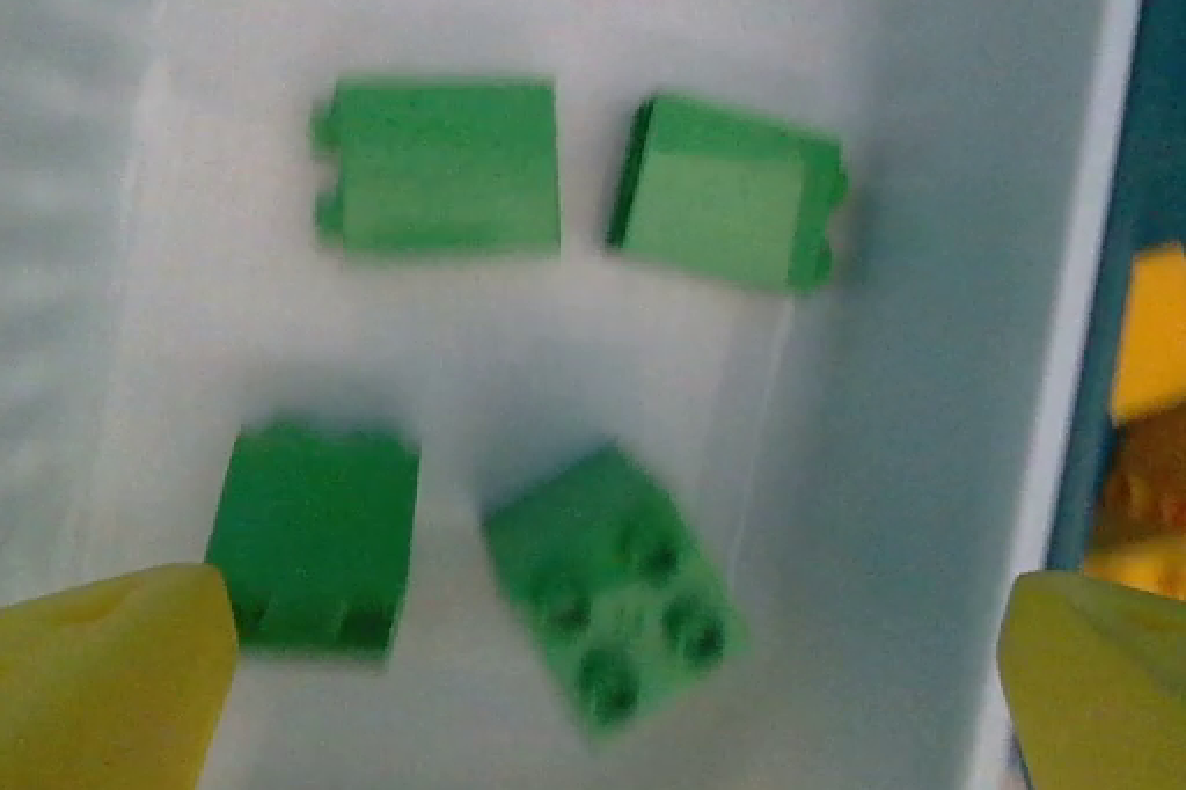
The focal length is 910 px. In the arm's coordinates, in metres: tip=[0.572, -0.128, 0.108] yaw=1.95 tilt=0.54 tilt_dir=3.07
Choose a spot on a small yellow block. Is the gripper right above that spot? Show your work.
Small yellow block: at (1161, 376)
Going straight down, the gripper lands at: (506, 459)
Error right in the picture ≈ 0.137 m
Error up in the picture ≈ 0.015 m
Picture right, in the arm's axes = (cos(yaw), sin(yaw)) = (cos(1.95), sin(1.95)) = (-0.370, 0.929)
Picture up, in the arm's axes = (-sin(yaw), cos(yaw)) = (-0.929, -0.370)
Move = error right × picture right + error up × picture up = 0.137 × (-0.370, 0.929) + 0.015 × (-0.929, -0.370) = (-0.065, 0.122) m
Target = tip + move = (0.572, -0.128) + (-0.065, 0.122) = (0.507, -0.006) m
Distance to move = √((-0.065)² + 0.122²) = 0.138 m
Lined up (within 0.02 m)? 0.138 ≥ 0.02, so no
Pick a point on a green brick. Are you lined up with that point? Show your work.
Green brick: at (610, 584)
Going straight down, the gripper lands at: (506, 459)
Error right in the picture ≈ 0.011 m
Error up in the picture ≈ -0.013 m
Picture right, in the arm's axes = (cos(yaw), sin(yaw)) = (cos(1.95), sin(1.95)) = (-0.370, 0.929)
Picture up, in the arm's axes = (-sin(yaw), cos(yaw)) = (-0.929, -0.370)
Move = error right × picture right + error up × picture up = 0.011 × (-0.370, 0.929) + (-0.013) × (-0.929, -0.370) = (0.008, 0.015) m
Target = tip + move = (0.572, -0.128) + (0.008, 0.015) = (0.580, -0.113) m
Distance to move = √(0.008² + 0.015²) = 0.017 m
Lined up (within 0.02 m)? 0.017 < 0.02, so yes
